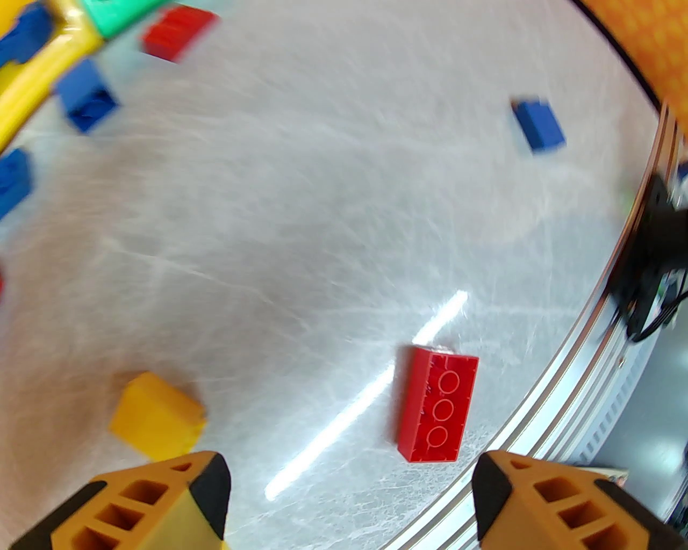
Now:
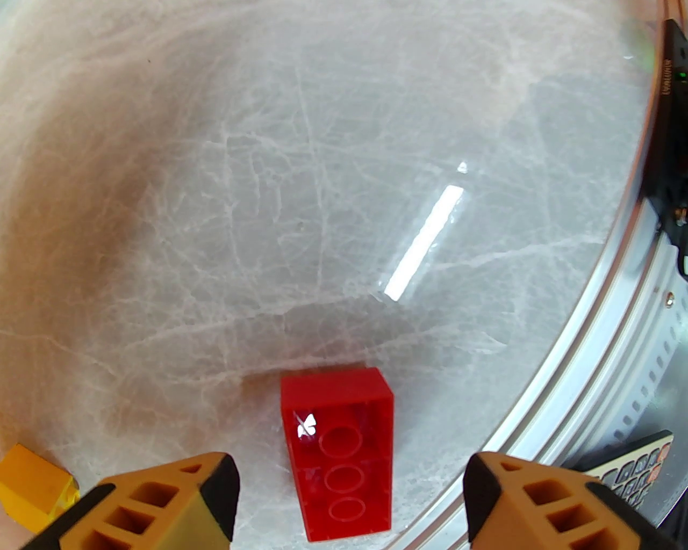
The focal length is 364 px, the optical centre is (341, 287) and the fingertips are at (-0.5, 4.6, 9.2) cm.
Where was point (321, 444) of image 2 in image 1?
[439, 382]
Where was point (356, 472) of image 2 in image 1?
[450, 406]
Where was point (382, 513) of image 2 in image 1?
[455, 444]
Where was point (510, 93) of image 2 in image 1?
[540, 227]
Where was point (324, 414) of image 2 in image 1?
[444, 363]
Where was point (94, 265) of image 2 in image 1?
[318, 254]
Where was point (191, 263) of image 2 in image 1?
[383, 274]
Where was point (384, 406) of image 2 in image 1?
[474, 364]
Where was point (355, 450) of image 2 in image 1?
[454, 389]
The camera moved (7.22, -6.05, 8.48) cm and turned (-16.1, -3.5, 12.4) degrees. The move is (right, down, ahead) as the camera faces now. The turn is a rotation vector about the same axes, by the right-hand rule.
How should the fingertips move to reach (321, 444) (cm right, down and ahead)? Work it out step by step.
Match in image 1: (439, 382)
Lens distortion: small
Without the rotation = (439, 382) rotated by (16.1, 3.5, -12.4) degrees = (468, 254)
Disparity in y = 254 - 444 = -190 px
Pixels from centre = 254 - 287 = -33 px
Depth = (focal length · move down - pixels from centre · move ahead) / disparity = (364 · (-6.05) - (-33) · 8.48) / (-190) = (-2202.2 - (-279.84)) / (-190) = -1922.36 / (-190) = 10.1 cm
Right of the camera ≈ -0.6 cm
Down from the camera ≈ 4.7 cm
From the fingertips = (right, down, depth) - fingertips = (-0.6, 4.7, 10.1) - (-0.5, 4.6, 9.2) = (-0.1, 0.1, 0.9) cm
Would closing now pinch that exact spot? maybe
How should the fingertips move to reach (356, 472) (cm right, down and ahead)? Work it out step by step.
Match in image 1: (450, 406)
Lens distortion: small
Without the rotation = (450, 406) rotated by (16.1, 3.5, -12.4) degrees = (481, 274)
Disparity in y = 274 - 472 = -198 px
Pixels from centre = 274 - 287 = -13 px
Depth = (focal length · move down - pixels from centre · move ahead) / disparity = (364 · (-6.05) - (-13) · 8.48) / (-198) = (-2202.2 - (-110.24)) / (-198) = -2091.96 / (-198) = 10.6 cm
Right of the camera ≈ 0.5 cm
Down from the camera ≈ 6.0 cm
From the fingertips = (right, down, depth) - fingertips = (0.5, 6.0, 10.6) - (-0.5, 4.6, 9.2) = (1.0, 1.4, 1.4) cm
Would closing now pinch that exact spot? no
